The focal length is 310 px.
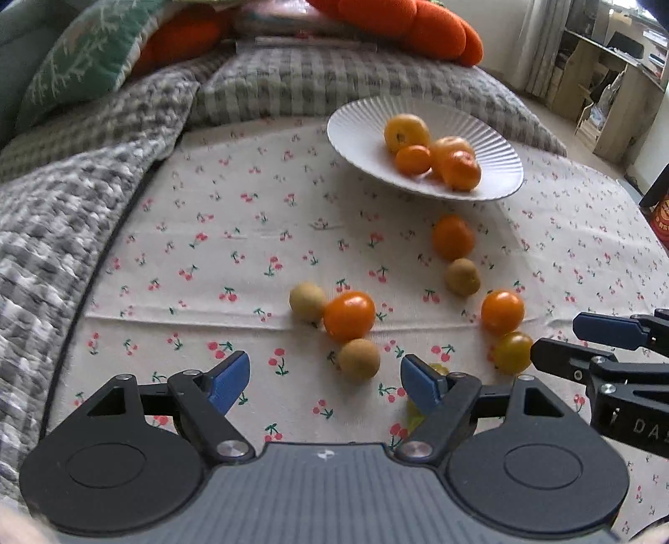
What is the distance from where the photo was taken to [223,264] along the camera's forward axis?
0.240m

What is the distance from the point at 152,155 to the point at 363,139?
0.757 ft

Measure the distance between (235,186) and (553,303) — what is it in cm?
32.4

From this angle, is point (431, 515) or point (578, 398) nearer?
point (431, 515)

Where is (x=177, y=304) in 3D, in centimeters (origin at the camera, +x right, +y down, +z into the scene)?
(-11.2, 1.4, 21.7)

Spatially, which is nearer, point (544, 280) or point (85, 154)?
point (544, 280)

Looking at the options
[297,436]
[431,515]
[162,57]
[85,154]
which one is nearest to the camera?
[431,515]

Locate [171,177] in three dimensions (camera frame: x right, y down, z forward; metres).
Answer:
(-0.175, -0.124, 0.309)

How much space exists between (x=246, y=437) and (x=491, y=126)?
48.9 centimetres

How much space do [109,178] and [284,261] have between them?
20.8cm

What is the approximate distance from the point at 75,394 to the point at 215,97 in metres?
0.379

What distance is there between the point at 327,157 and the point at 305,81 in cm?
13.6

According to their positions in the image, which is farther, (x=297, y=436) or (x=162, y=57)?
(x=162, y=57)

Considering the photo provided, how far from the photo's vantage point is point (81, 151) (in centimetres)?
31.6

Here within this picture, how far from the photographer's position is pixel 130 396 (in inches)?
2.95

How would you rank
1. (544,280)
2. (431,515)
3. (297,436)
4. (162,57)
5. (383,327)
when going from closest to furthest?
(431,515), (297,436), (383,327), (544,280), (162,57)

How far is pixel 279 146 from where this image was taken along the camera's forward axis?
1.099ft

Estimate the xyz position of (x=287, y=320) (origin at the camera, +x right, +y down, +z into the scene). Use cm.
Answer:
(-2.5, 2.4, 21.3)

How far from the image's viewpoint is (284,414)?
176 mm

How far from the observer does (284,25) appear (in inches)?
17.54

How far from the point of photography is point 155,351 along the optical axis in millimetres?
195

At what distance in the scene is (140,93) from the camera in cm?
31.9

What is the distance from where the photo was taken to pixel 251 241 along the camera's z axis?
0.834ft
